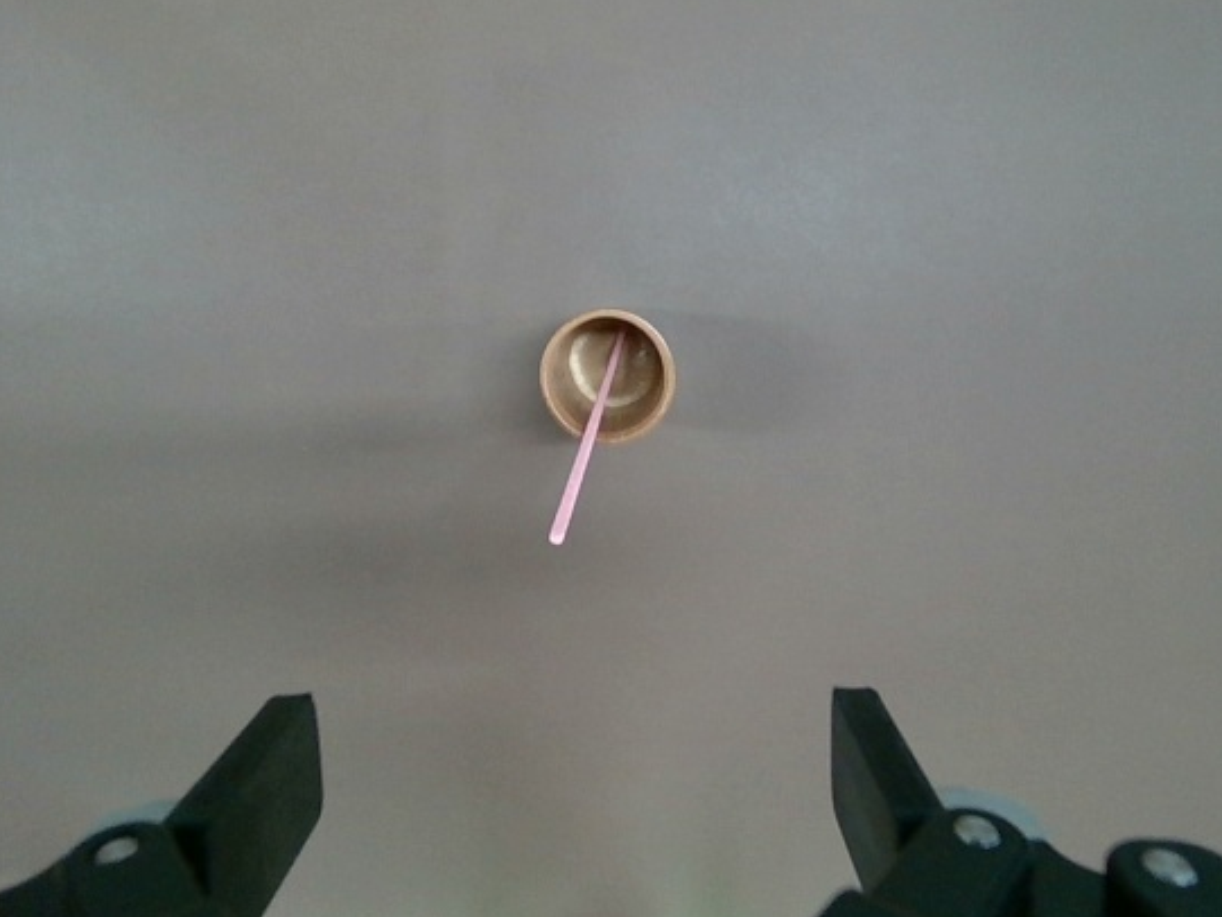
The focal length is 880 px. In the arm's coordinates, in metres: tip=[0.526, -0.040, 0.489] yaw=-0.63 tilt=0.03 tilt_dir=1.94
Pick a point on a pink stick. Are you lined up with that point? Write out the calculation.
Pink stick: pixel (590, 430)
Spot straight below the gripper: (629, 415)
Error right in the picture ≈ -0.025 m
Error up in the picture ≈ -0.006 m
Picture right, in the arm's axes = (cos(yaw), sin(yaw)) = (cos(-0.63), sin(-0.63)) = (0.808, -0.589)
Picture up, in the arm's axes = (-sin(yaw), cos(yaw)) = (0.589, 0.808)
Move = error right · picture right + error up · picture up = -0.025 · (0.808, -0.589) + (-0.006) · (0.589, 0.808) = (-0.024, 0.010) m
Target = tip + move = (0.526, -0.040) + (-0.024, 0.010) = (0.502, -0.030) m
Distance to move = √((-0.024)² + 0.010²) = 0.026 m
Lined up (within 0.02 m)? 0.026 ≥ 0.02, so no
